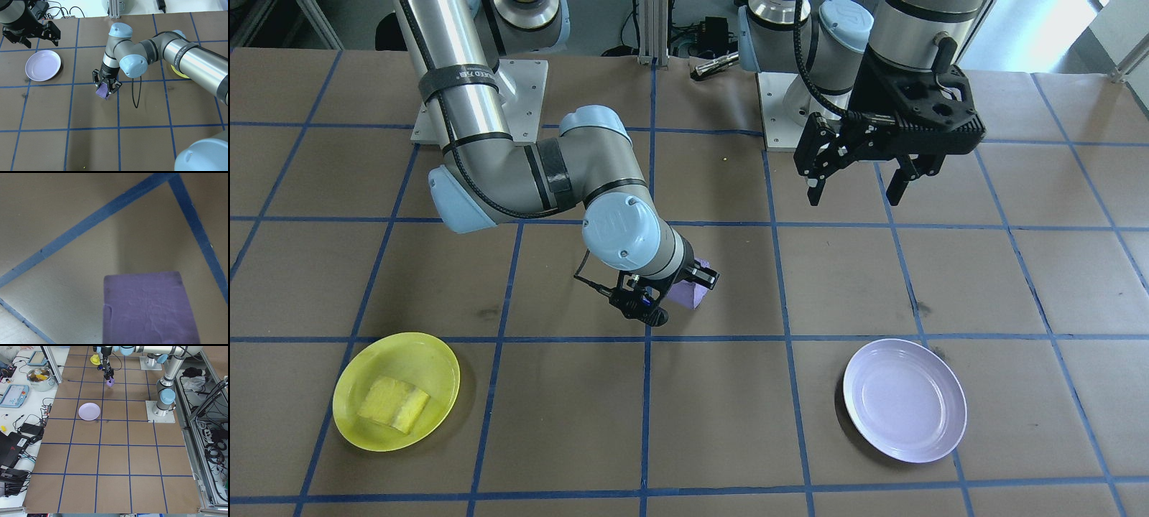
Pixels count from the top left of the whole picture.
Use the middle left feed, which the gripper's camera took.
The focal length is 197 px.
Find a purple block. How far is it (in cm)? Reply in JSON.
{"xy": [148, 313], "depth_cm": 13.2}
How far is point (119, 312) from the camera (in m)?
0.13
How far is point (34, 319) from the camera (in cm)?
25.9
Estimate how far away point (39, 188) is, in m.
0.17
